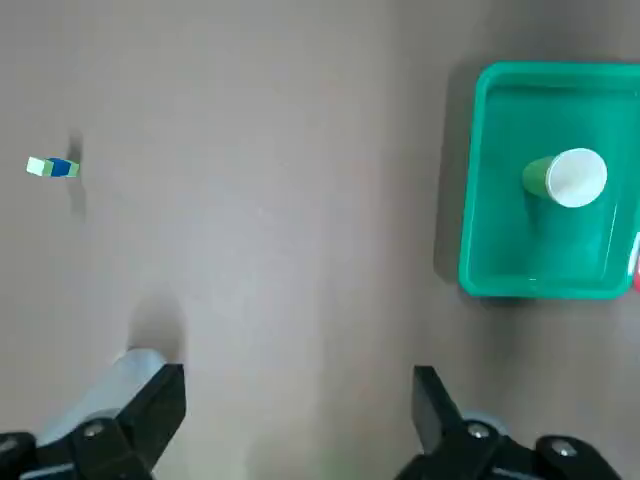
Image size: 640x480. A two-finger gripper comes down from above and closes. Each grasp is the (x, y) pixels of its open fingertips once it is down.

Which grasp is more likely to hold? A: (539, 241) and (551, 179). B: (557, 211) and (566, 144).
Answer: B

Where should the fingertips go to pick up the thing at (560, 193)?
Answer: [[559, 212], [567, 143]]

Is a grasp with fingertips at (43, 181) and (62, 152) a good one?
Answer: Yes

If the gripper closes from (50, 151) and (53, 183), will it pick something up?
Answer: Yes

